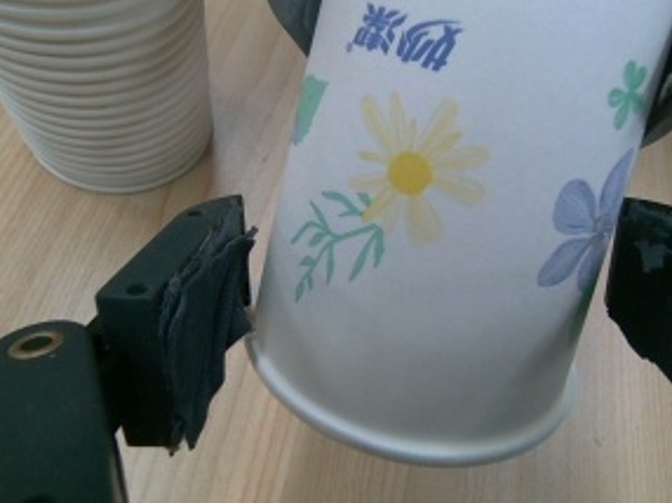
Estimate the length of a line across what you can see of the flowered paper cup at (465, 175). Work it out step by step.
Real size ≈ 5.0 cm
Endpoints: (297, 127), (613, 218)
Size in pixels = √((613 - 297)² + (218 - 127)²) = 329 px
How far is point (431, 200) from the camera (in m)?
0.07
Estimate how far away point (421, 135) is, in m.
0.07
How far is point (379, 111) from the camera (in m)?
0.07
